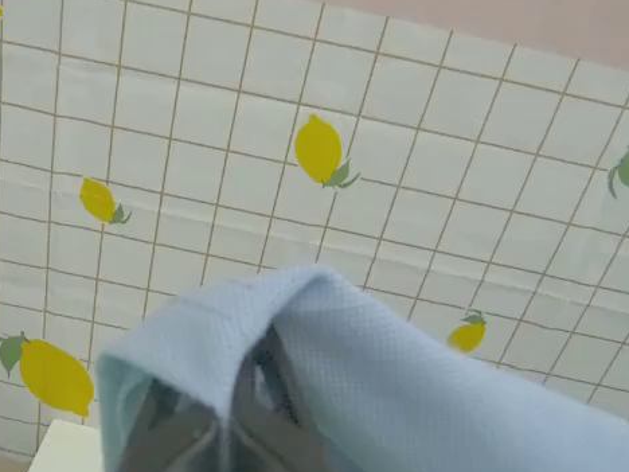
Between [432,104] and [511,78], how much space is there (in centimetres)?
6.0

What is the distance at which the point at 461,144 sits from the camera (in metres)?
0.561

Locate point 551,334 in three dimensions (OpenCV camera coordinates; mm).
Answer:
(217, 92, 644)

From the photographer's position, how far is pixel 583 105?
55.6 centimetres

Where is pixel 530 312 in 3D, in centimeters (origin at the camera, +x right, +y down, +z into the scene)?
(19.4, 7.1, 63.3)

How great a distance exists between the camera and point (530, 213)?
0.591 m

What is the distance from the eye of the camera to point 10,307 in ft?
1.972

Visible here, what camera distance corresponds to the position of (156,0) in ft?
1.620

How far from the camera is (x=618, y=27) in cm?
53.2

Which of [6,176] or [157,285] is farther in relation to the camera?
[157,285]

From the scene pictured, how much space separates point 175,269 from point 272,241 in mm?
94

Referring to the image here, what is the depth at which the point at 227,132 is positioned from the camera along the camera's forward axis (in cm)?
54.2

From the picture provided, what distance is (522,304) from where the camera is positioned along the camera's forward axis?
0.629m

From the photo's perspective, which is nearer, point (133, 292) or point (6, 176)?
point (6, 176)

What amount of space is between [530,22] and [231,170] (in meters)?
0.250

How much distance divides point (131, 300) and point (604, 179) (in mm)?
422

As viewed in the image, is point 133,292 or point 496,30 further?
point 133,292

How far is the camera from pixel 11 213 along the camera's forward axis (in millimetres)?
558

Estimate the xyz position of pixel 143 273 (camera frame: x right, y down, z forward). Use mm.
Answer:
(-159, 34, 594)

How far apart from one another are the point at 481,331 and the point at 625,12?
0.284 meters

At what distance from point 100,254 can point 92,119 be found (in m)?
0.128
